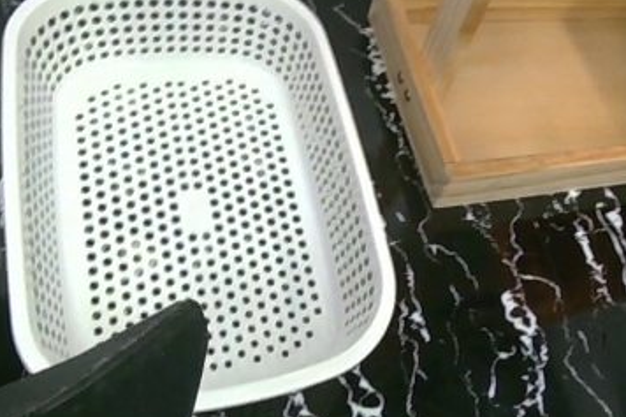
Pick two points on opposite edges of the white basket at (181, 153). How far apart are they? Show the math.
Real size: about 24.4 cm
Opposite edges: (3, 200), (370, 181)
Apparent size = sqrt((370 - 3)^2 + (200 - 181)^2) = 367 px
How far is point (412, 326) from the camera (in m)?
0.566
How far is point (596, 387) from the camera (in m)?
0.586
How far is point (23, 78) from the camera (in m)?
0.496
